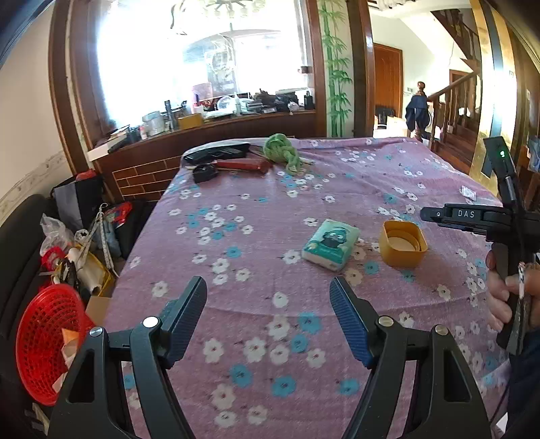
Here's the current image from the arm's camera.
**Locate a green cloth with one point.**
<282, 152>

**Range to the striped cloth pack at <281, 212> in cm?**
not in view

**between the spot at <145, 192> and the open yellow box which is further from camera**
the spot at <145, 192>

**Check whether the camera can see a wooden counter. True or false?**
true

